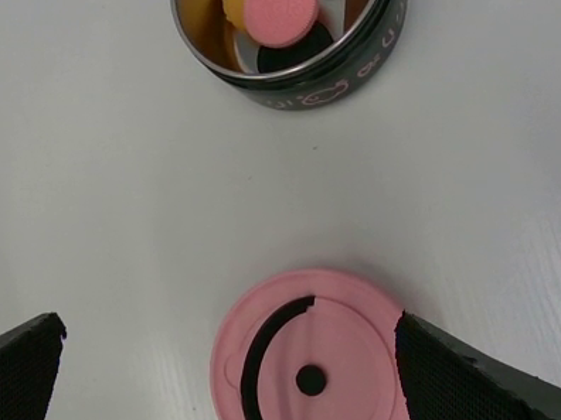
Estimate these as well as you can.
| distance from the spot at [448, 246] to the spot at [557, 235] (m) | 0.051 |
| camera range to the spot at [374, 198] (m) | 0.315 |
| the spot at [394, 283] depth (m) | 0.305 |
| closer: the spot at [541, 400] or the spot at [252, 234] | spot at [541, 400] |
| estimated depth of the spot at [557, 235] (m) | 0.282 |
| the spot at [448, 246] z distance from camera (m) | 0.299 |
